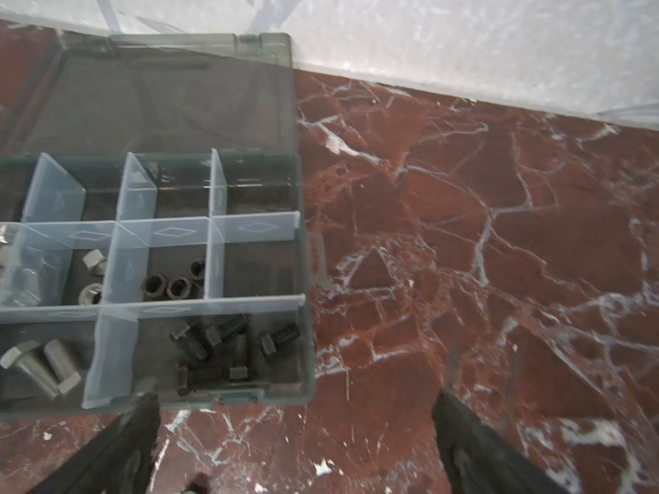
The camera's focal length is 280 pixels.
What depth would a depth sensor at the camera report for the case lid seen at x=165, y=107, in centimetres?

31 cm

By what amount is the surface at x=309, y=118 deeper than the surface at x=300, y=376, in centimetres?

10 cm

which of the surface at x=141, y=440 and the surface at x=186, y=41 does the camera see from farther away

the surface at x=186, y=41

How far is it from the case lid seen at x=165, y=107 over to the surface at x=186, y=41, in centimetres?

10 cm

